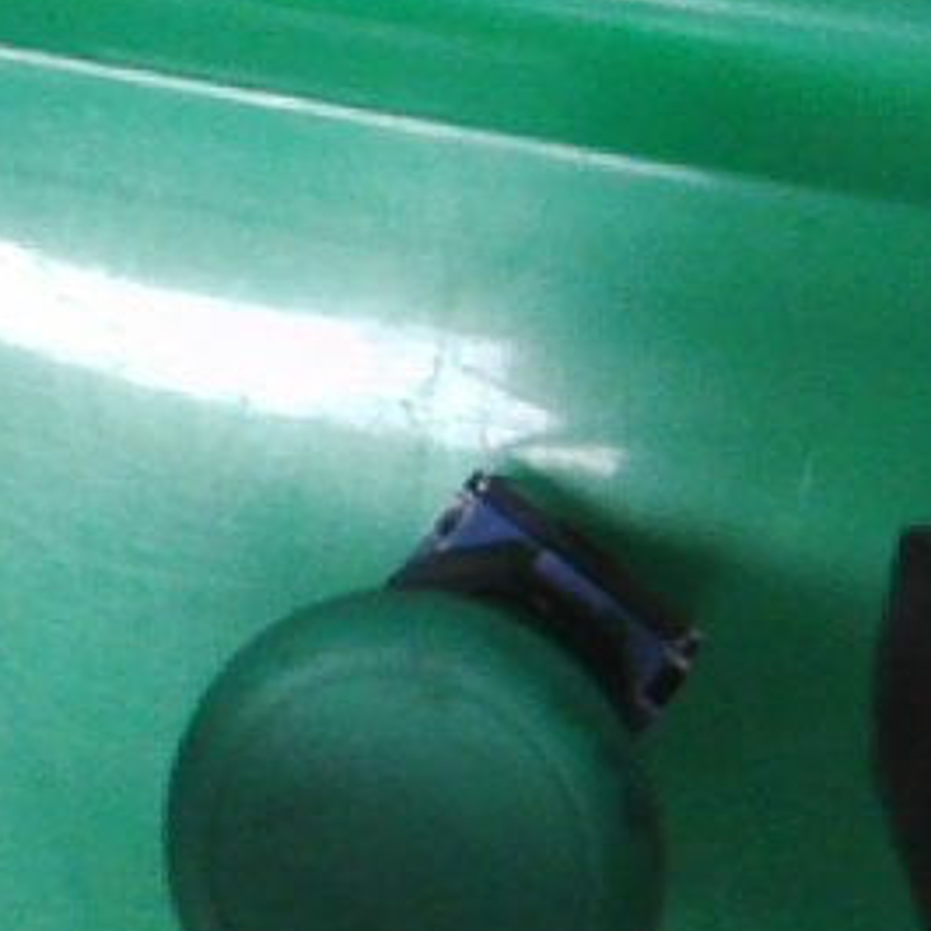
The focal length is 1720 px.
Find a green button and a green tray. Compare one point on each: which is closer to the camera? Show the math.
Green button: at (414, 817), depth ≈ 12.9 cm
Green tray: at (789, 257), depth ≈ 20.1 cm
Depths: 12.9 < 20.1
Closer to the camera: green button
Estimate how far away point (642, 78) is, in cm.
18.7
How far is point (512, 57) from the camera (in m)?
0.191
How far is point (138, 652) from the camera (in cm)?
21.5
